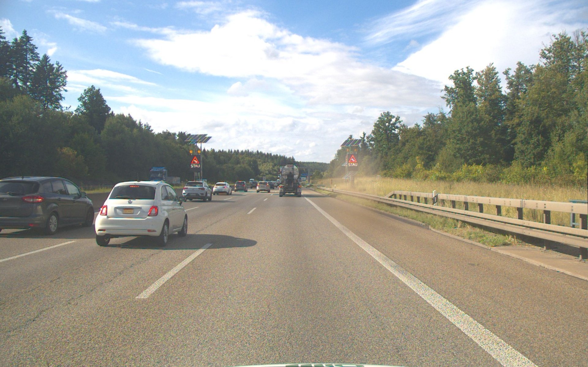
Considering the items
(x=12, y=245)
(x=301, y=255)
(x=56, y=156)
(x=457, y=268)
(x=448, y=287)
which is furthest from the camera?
(x=56, y=156)

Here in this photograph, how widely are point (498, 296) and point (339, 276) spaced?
2.54 metres

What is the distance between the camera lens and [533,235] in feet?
35.1

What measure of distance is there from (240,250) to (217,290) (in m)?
4.24

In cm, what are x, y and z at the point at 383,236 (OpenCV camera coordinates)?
(260, 164, 1521)

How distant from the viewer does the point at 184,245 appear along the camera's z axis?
12.7 meters

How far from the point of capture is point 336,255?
10774 millimetres

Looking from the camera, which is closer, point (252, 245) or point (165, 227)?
point (165, 227)

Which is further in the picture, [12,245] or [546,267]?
[12,245]

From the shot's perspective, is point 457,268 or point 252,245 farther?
point 252,245

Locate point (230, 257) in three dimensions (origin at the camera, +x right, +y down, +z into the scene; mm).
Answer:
(-1465, 1573, 10579)

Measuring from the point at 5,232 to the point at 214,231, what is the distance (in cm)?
613

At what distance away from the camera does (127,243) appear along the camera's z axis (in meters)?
11.1

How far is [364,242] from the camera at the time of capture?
1336 centimetres

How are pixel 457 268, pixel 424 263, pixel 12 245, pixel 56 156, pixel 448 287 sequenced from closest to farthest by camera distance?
pixel 448 287, pixel 457 268, pixel 424 263, pixel 12 245, pixel 56 156

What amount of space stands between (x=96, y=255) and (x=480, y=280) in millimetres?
7800

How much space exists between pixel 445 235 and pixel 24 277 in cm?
1152

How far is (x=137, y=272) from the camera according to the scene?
28.5 feet

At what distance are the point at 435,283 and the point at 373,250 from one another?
3.95 meters

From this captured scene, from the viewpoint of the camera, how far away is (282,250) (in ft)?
38.3

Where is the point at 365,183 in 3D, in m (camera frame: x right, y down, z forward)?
(8.72, 0.39, 64.22)

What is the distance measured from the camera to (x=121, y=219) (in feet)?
34.6

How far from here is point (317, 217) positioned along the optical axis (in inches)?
912
